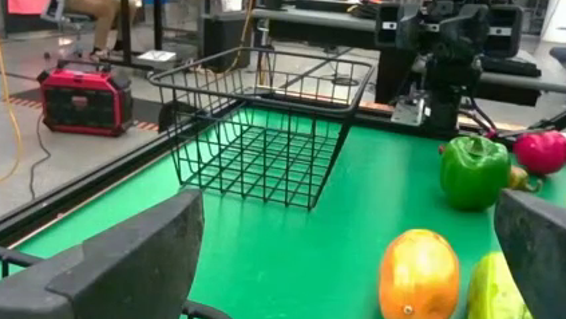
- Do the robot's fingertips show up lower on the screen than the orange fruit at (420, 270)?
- No
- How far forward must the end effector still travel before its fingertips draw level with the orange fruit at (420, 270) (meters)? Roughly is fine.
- About 0.15 m
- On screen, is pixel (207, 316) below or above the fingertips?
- Below
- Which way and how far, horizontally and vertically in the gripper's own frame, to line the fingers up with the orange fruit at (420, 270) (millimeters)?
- 63 mm right, 134 mm down
